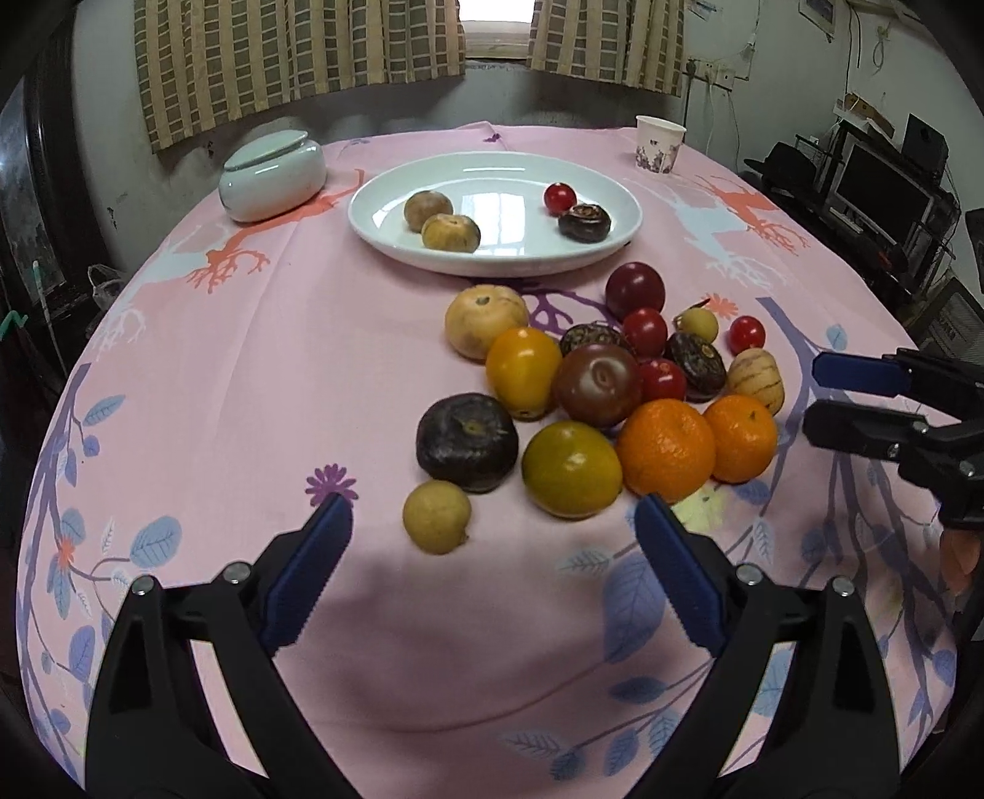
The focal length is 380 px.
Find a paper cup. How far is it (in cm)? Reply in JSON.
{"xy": [657, 137], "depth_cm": 38.3}
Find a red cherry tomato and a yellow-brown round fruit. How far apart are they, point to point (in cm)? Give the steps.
Red cherry tomato: at (746, 334), depth ~ 21.0 cm
Yellow-brown round fruit: at (480, 314), depth ~ 19.7 cm
Offset in the image plane ~ 17.7 cm
Depth offset = 21.0 - 19.7 = 1.3 cm
Total distance = sqrt(offset in the image plane**2 + depth offset**2) = sqrt(17.7**2 + 1.3**2) = 17.7 cm
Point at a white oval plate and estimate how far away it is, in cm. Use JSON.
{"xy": [497, 190], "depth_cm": 35.5}
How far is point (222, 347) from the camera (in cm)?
21.3
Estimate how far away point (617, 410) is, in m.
0.153
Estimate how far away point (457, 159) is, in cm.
36.9
